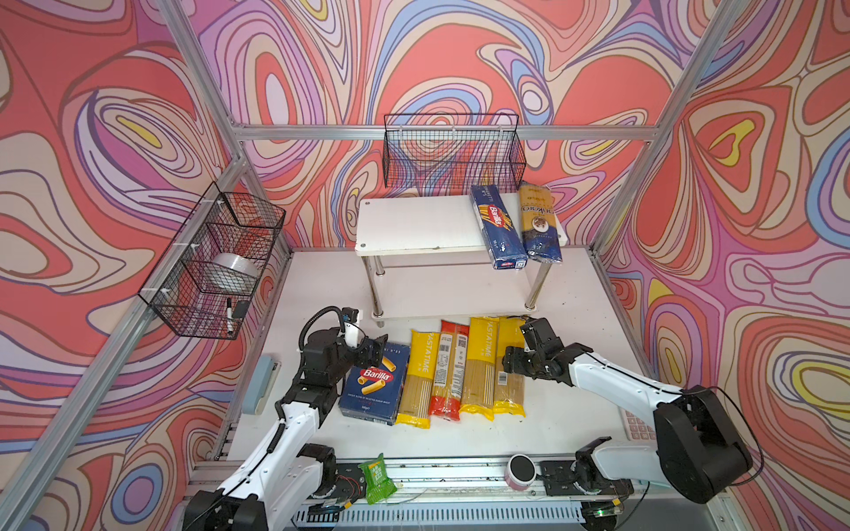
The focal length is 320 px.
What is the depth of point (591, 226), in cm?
122.7
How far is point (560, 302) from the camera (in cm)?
108.1
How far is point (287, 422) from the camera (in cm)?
53.9
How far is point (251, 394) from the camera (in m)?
0.833
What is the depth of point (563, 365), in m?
0.630
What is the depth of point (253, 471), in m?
0.451
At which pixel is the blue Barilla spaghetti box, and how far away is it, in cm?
(504, 242), 75.0 cm
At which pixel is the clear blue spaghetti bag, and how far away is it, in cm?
(540, 235), 73.8 cm
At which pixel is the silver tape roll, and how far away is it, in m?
(232, 271), 0.707 m
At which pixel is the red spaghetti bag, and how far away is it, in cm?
(446, 398), 84.0 cm
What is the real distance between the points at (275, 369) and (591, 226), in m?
1.183
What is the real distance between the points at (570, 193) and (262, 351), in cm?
111.4
